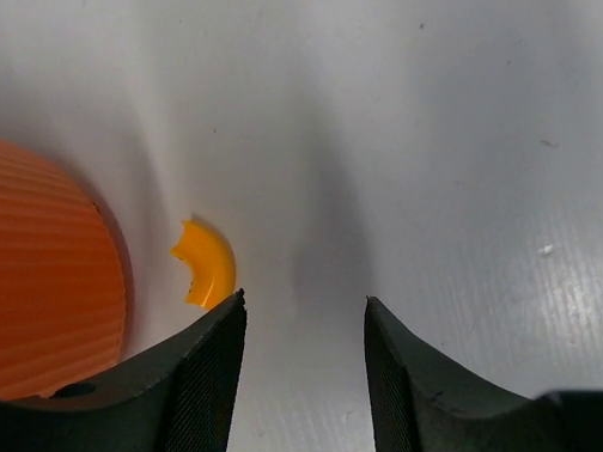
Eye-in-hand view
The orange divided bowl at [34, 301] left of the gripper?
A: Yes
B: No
A

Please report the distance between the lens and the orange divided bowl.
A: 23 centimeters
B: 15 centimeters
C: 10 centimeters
B

